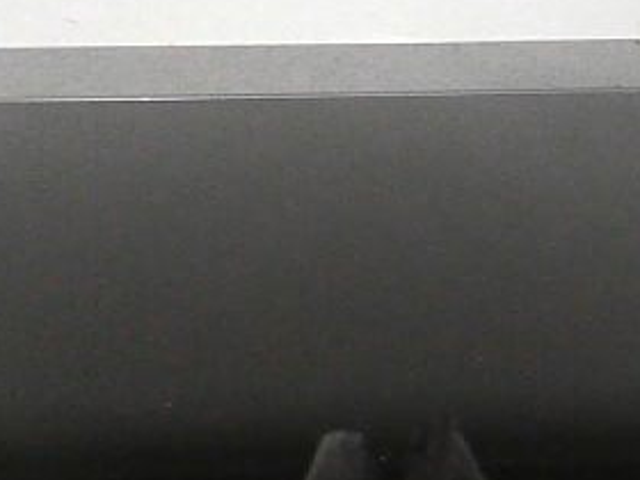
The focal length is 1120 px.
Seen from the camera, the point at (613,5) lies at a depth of 54.9 cm.
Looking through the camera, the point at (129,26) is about 56.3 cm away.
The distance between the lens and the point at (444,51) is 54.4 cm.
